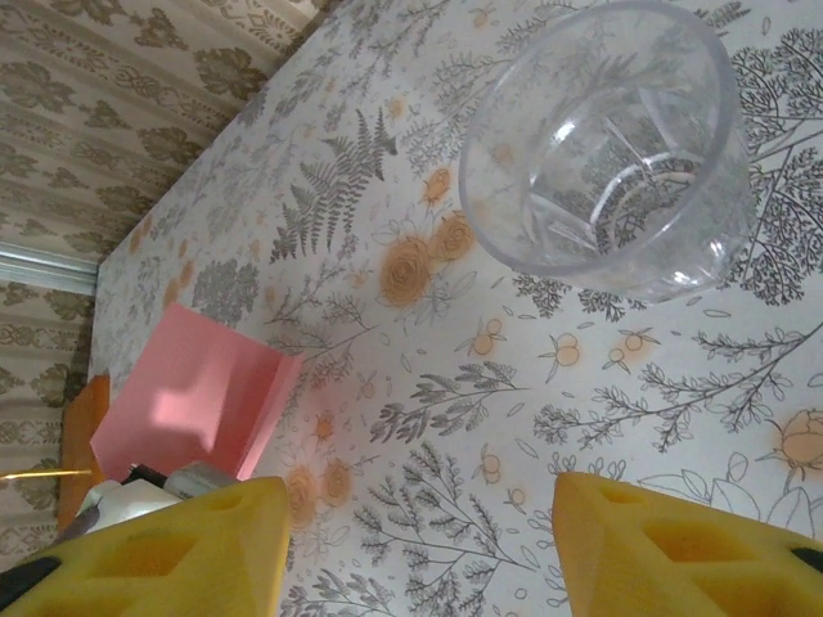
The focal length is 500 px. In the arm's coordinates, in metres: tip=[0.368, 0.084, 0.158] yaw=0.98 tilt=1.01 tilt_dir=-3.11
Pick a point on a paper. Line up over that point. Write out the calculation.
Paper: at (203, 395)
Spot straight below the gripper: (672, 480)
Offset right in the image ≈ -0.266 m
Offset up in the image ≈ 0.058 m
Image right, in the arm's axes = (cos(yaw), sin(yaw)) = (cos(0.98), sin(0.98)) = (0.557, 0.830)
Image up, in the arm's axes = (-sin(yaw), cos(yaw)) = (-0.830, 0.557)
Move = offset right * image right + offset up * image up = -0.266 * (0.557, 0.830) + 0.058 * (-0.830, 0.557) = (-0.196, -0.188) m
Goal = tip + move = (0.368, 0.084) + (-0.196, -0.188) = (0.172, -0.104) m
Distance to move = sqrt((-0.196)^2 + (-0.188)^2) = 0.272 m
Lined up to begin with (within 0.02 m)? 0.272 >= 0.02, so no
